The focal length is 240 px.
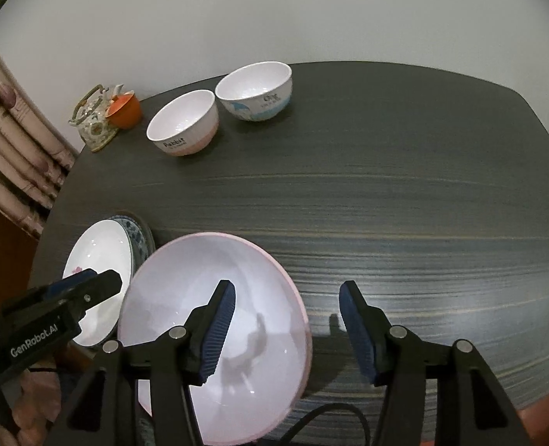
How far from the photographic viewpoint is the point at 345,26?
29.8 centimetres

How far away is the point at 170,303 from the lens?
17.7 cm

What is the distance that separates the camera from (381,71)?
0.335 m

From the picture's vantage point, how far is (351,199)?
0.746 feet

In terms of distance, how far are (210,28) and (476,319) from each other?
58.2 cm

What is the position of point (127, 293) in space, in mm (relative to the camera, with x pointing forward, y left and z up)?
(153, 113, -53)

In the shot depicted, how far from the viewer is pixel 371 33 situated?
11.59 inches

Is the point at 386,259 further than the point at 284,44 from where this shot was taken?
No

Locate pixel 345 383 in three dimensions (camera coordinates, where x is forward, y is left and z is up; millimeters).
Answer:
(152, -54, -126)

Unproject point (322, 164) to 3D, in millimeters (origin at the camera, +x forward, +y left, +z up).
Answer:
(258, -54, 65)

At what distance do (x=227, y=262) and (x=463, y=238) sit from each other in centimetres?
21.3

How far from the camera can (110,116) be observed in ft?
1.243

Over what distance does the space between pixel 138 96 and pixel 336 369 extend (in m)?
0.694

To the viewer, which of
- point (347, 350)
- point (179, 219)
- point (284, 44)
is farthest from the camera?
point (284, 44)

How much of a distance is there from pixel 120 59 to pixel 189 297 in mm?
590

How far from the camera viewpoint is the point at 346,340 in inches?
6.64

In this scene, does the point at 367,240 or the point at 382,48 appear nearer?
the point at 367,240

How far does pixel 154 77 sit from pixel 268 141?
0.402 metres

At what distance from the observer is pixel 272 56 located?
382mm

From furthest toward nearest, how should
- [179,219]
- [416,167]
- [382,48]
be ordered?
[382,48] > [179,219] > [416,167]

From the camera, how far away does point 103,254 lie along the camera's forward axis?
0.255m

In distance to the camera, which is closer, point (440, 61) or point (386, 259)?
point (386, 259)

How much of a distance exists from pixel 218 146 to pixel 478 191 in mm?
335
